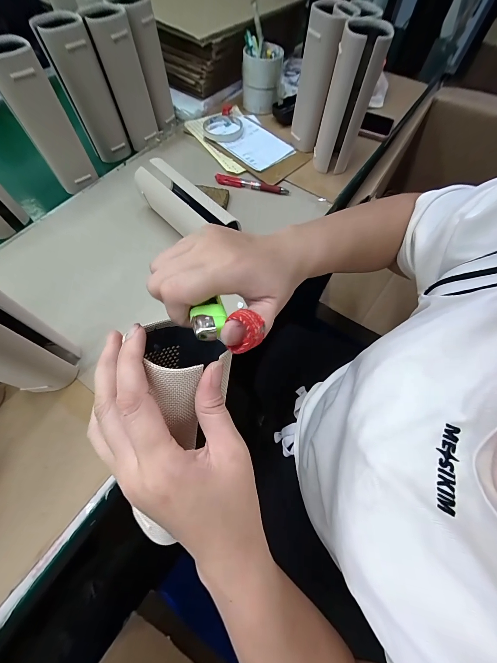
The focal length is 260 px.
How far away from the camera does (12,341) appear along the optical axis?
23.3 cm

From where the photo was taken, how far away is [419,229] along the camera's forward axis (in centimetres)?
26.0

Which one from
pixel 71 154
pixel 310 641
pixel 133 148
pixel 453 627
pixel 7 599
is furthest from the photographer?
pixel 133 148

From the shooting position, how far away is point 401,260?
0.289m

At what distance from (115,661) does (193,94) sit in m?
0.928

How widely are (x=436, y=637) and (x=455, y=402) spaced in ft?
0.384

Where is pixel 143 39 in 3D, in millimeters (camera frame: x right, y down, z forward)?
(-173, -481, 427)

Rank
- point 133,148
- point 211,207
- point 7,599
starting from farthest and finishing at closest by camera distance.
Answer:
point 133,148, point 211,207, point 7,599

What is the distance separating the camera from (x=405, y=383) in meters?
0.188

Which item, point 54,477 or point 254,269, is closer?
point 254,269

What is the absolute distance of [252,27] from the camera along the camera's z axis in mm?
498

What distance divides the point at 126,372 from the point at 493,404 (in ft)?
0.671

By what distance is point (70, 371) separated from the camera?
1.032ft

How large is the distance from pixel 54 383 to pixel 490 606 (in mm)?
387

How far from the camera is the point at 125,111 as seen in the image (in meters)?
0.479

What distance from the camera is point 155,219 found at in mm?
428

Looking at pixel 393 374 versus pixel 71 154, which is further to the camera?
pixel 71 154

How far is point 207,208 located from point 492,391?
357 mm

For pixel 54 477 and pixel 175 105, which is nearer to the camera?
pixel 54 477

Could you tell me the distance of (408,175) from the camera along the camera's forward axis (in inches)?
27.15

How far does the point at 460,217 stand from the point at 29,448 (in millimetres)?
481

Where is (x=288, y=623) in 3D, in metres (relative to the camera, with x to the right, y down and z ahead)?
(0.026, 0.192, 0.170)

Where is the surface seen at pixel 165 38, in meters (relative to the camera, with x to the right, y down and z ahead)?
(-0.156, -0.553, 0.488)
